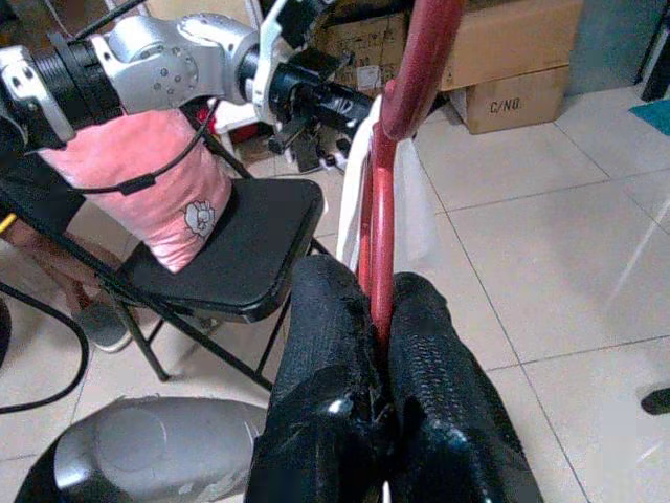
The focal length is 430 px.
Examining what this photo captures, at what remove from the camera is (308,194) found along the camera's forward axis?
0.95 m

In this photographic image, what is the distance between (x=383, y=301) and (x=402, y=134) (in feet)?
0.10

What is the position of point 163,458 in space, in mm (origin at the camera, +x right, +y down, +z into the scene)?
(-130, 161, 319)

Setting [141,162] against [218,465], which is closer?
[218,465]

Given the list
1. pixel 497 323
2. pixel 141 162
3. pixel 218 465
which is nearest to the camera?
pixel 218 465

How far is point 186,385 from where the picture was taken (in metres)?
1.08

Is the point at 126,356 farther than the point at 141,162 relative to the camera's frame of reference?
Yes

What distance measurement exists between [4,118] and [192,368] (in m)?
0.95

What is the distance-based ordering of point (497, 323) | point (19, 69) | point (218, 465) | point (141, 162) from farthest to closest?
point (497, 323) → point (141, 162) → point (218, 465) → point (19, 69)

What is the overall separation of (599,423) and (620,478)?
96 mm

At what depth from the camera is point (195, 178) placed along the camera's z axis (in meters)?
0.86

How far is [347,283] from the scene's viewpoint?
8.1 cm

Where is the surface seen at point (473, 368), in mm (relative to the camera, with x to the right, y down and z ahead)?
(22, 19, 67)

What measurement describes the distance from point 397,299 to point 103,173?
789 millimetres

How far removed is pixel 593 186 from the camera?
1.25 m

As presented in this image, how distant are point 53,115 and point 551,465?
38.09 inches

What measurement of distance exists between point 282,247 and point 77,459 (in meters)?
0.59

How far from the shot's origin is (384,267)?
7.9 cm

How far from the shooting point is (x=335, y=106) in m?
0.30

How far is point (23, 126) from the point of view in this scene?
0.30 meters

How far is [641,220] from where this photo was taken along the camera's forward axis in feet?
3.70

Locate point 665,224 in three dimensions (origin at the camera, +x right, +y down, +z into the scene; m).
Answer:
(0.869, -0.057, 1.108)
